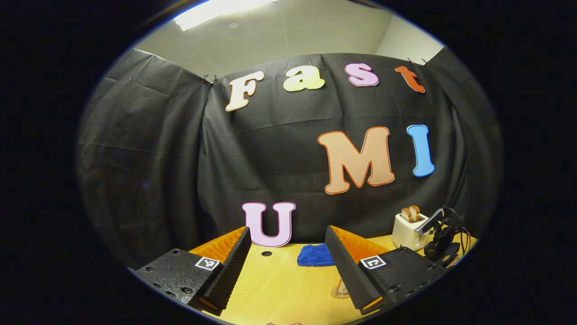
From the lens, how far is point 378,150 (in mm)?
567

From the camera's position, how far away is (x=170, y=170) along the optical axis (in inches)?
22.25

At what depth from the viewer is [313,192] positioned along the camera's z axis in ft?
2.119

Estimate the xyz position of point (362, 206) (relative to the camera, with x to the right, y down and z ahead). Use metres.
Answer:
(0.345, 0.218, 0.585)

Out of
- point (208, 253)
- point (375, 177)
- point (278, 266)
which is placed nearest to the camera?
point (208, 253)

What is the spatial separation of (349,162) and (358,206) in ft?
0.786

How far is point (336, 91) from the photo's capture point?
26.91 inches

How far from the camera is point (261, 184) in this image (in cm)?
72.8

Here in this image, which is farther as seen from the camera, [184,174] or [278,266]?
[184,174]

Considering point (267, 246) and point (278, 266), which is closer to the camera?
point (278, 266)

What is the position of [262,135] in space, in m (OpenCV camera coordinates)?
(-0.141, -0.176, 0.746)

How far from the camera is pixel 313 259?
0.450 metres

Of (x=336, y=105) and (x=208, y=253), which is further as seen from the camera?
(x=336, y=105)

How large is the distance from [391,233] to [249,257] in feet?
2.442

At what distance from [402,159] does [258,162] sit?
0.739 meters

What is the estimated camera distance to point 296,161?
0.679 meters

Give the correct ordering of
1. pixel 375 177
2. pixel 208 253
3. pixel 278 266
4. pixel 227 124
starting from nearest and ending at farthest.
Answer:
pixel 208 253 < pixel 278 266 < pixel 375 177 < pixel 227 124

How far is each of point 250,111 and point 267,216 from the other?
69.3 centimetres

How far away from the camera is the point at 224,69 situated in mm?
1060

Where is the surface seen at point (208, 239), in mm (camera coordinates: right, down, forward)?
(-499, 522, 680)

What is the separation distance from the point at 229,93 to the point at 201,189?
797 millimetres

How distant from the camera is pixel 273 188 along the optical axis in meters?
0.707

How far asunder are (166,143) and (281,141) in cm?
63.1
